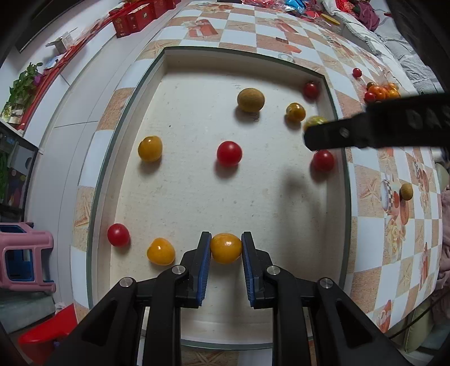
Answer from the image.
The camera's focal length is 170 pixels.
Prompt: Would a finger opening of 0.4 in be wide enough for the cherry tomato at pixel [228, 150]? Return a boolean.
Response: False

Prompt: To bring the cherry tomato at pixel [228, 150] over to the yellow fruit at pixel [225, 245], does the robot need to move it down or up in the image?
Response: Down

